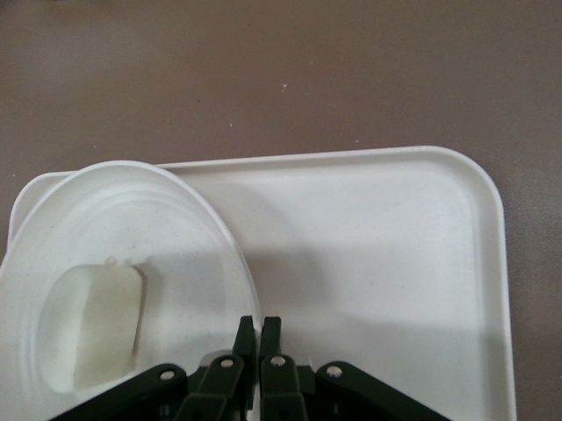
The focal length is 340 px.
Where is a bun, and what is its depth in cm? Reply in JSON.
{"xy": [92, 324], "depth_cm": 16.7}
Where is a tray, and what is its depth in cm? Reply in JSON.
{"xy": [378, 263], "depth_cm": 17.4}
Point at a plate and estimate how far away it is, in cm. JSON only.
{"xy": [115, 218], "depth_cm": 19.4}
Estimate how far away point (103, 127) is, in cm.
23.8
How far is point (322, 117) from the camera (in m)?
0.194
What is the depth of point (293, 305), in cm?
18.2
